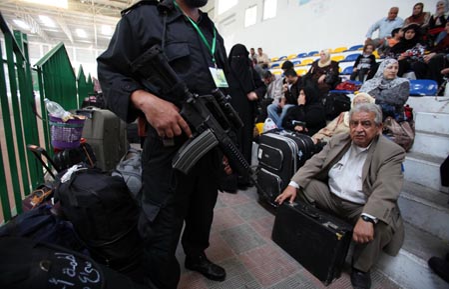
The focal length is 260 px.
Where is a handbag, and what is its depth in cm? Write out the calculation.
Position in the image: (400, 132)
Endpoints: (384, 121), (412, 141)
Apparent size = √((412 − 384)² + (141 − 121)²) = 34 px
Real size ≈ 29.3 cm
Depth = focal length × real size / apparent size = 260 × 29.3 / 34 = 224.1 cm
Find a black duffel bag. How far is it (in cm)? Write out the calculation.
Position in the image: (102, 216)
Endpoints: (72, 167), (134, 268)
Apparent size = √((134 − 72)² + (268 − 167)²) = 119 px
Real size ≈ 58.8 cm
Depth = focal length × real size / apparent size = 260 × 58.8 / 119 = 128.5 cm
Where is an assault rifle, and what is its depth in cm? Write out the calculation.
Position in the image: (197, 115)
Endpoints: (145, 52), (259, 191)
Apparent size = √((259 − 145)² + (191 − 52)²) = 180 px
Real size ≈ 77.9 cm
Depth = focal length × real size / apparent size = 260 × 77.9 / 180 = 112.5 cm
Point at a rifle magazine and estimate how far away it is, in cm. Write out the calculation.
Position in the image: (194, 151)
Endpoints: (175, 168), (213, 133)
Apparent size = √((213 − 175)² + (168 − 133)²) = 52 px
Real size ≈ 21.7 cm
Depth = focal length × real size / apparent size = 260 × 21.7 / 52 = 108.5 cm
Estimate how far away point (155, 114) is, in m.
1.019
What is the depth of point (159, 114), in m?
1.018
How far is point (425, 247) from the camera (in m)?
1.583
